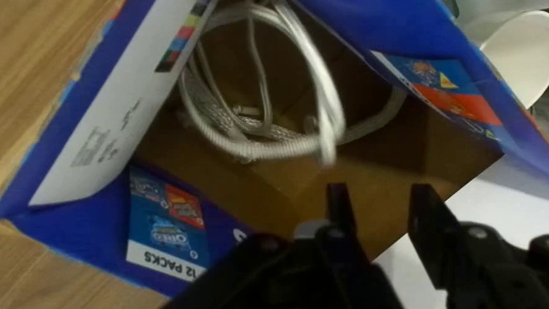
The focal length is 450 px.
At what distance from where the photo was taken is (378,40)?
8.18 inches

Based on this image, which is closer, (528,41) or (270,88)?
(528,41)

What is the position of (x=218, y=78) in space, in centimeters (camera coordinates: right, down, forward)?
(-4.8, -6.6, 39.4)

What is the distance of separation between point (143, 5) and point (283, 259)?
88 millimetres

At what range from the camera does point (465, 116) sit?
0.234 m

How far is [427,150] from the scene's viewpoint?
14.58 inches

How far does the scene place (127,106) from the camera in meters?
0.170

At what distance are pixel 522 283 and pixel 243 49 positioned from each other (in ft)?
1.062

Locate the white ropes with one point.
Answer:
[279, 149]

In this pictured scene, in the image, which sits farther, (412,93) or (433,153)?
(433,153)

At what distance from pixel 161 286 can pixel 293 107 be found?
25.2cm

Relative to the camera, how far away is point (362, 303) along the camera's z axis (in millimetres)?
90

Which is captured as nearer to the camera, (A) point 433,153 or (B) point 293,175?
(A) point 433,153

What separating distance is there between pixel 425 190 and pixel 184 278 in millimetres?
117

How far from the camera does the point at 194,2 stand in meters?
0.158

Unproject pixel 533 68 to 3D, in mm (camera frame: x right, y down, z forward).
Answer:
(210, -70, 356)

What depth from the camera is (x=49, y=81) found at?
0.363 meters

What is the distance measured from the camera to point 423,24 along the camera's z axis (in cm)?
16.8
